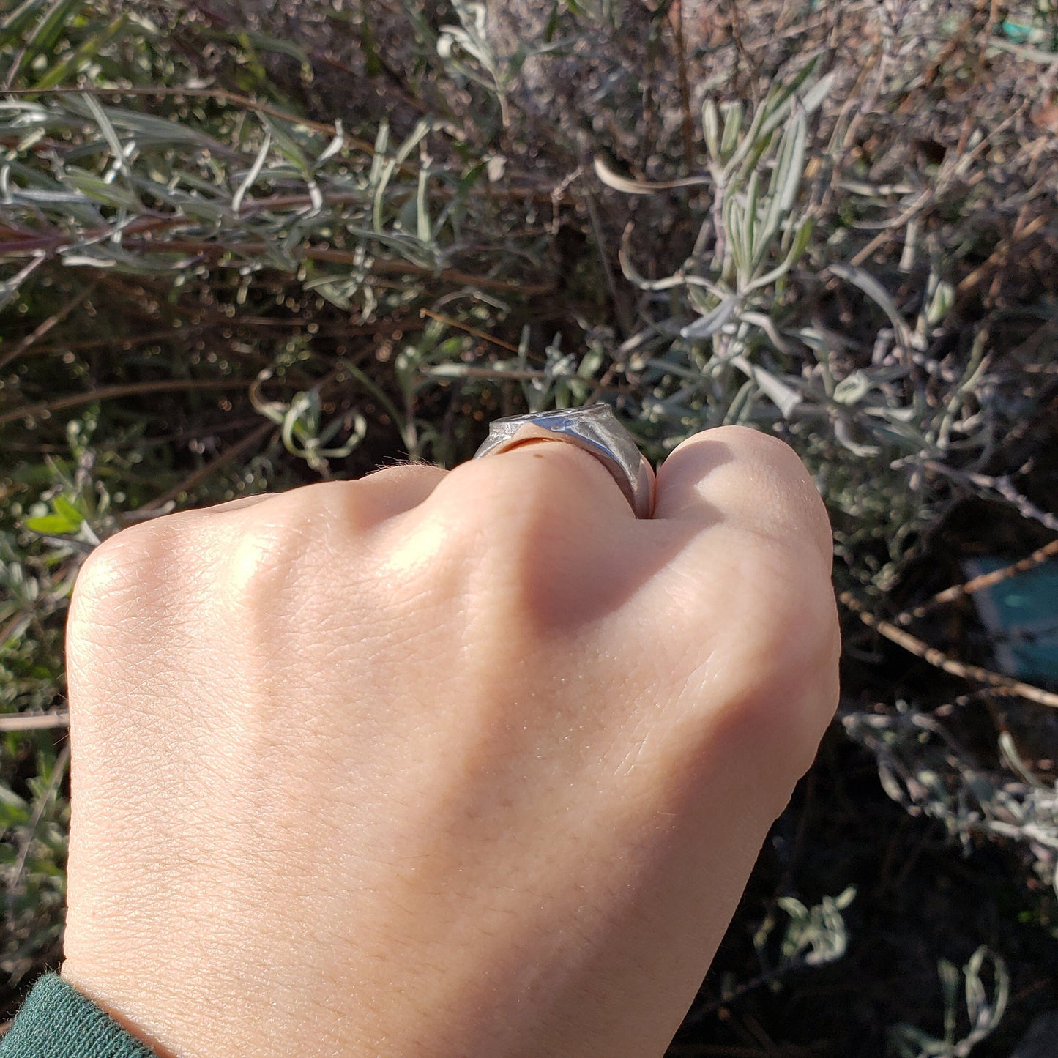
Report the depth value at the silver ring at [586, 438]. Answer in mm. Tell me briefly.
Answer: It's roughly 126 mm from the lens.
